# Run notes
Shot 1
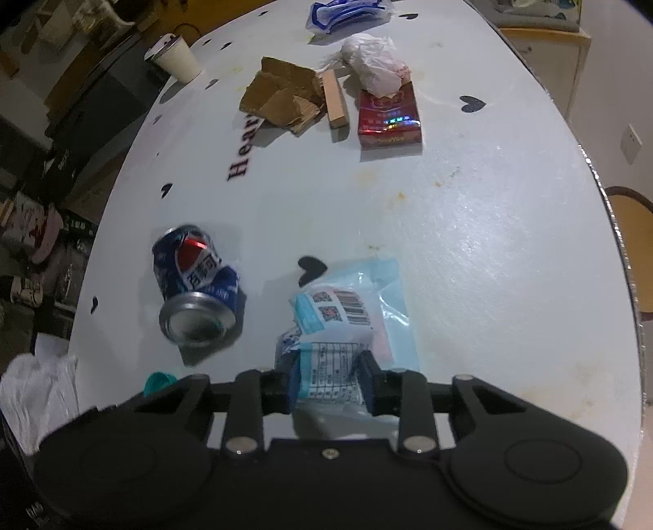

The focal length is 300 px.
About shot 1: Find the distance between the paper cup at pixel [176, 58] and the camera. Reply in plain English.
Relative to the camera, the paper cup at pixel [176, 58] sits at a depth of 43.4 cm.
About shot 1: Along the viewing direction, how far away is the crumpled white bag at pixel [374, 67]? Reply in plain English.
The camera sees the crumpled white bag at pixel [374, 67] at a depth of 21.7 cm.
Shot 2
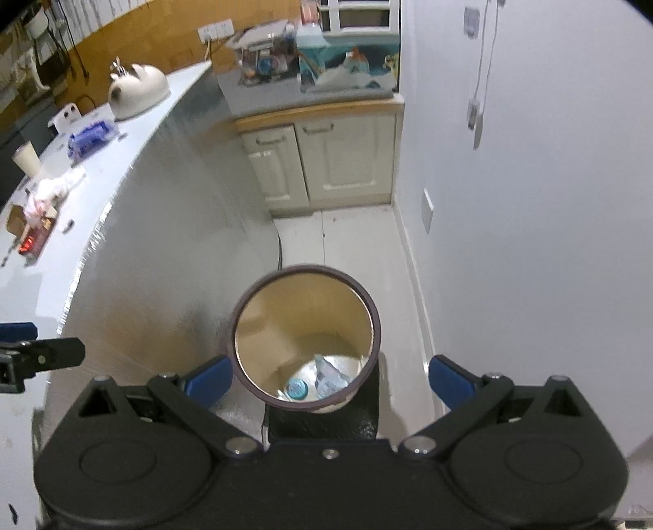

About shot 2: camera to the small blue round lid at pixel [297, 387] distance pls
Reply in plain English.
The depth of the small blue round lid at pixel [297, 387] is 65.7 cm.
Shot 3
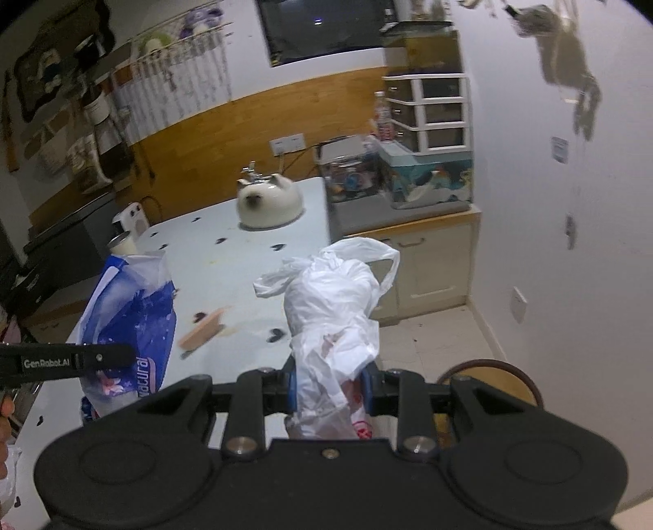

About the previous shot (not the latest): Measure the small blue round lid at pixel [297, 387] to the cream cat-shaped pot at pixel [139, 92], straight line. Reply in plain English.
Between the small blue round lid at pixel [297, 387] and the cream cat-shaped pot at pixel [139, 92], the distance is 77.3 cm.
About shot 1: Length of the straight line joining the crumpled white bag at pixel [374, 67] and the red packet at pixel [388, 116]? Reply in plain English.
The crumpled white bag at pixel [374, 67] and the red packet at pixel [388, 116] are 4.8 cm apart.
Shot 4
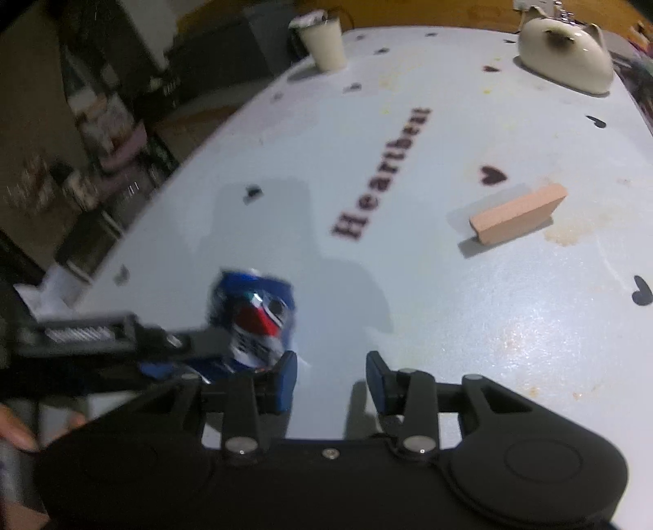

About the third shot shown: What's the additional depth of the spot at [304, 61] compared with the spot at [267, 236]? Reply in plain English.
The difference in camera distance, the spot at [304, 61] minus the spot at [267, 236], is 49.7 cm.
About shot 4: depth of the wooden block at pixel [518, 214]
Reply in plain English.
Along the camera's viewing axis, the wooden block at pixel [518, 214] is 18.7 cm out.
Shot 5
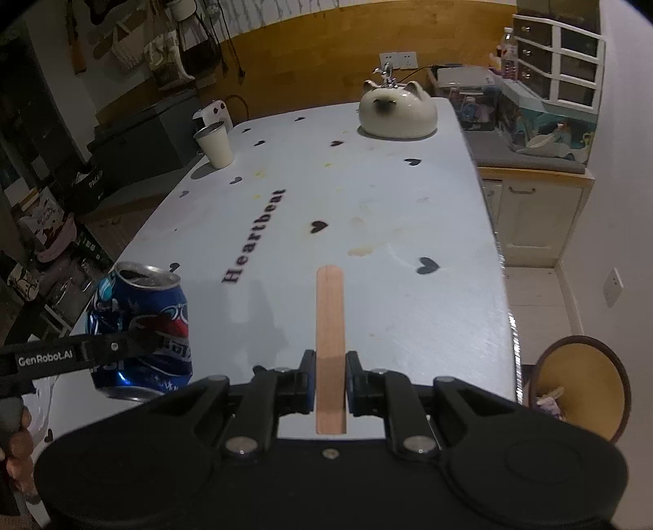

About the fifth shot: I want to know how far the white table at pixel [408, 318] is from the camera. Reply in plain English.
From where the picture was taken, the white table at pixel [408, 318] is about 31.0 cm away.
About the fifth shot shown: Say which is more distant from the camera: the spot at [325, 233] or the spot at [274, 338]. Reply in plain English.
Measured from the camera, the farther of the spot at [325, 233] and the spot at [274, 338] is the spot at [325, 233].
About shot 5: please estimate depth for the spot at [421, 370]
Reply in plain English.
The spot at [421, 370] is at a depth of 26.9 cm.
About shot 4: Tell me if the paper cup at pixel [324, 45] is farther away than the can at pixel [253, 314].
Yes
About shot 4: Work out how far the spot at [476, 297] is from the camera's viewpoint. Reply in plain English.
Seen from the camera, the spot at [476, 297] lies at a depth of 19.3 cm.
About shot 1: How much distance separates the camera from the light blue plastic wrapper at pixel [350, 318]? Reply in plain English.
The light blue plastic wrapper at pixel [350, 318] sits 14.4 cm from the camera.
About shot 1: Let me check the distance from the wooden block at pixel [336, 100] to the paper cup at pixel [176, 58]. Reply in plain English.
Measured in 3D, the distance from the wooden block at pixel [336, 100] to the paper cup at pixel [176, 58] is 46.0 cm.
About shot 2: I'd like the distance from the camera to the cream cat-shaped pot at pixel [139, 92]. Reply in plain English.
From the lens, the cream cat-shaped pot at pixel [139, 92] is about 47.3 cm away.
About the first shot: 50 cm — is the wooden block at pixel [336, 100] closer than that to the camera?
Yes
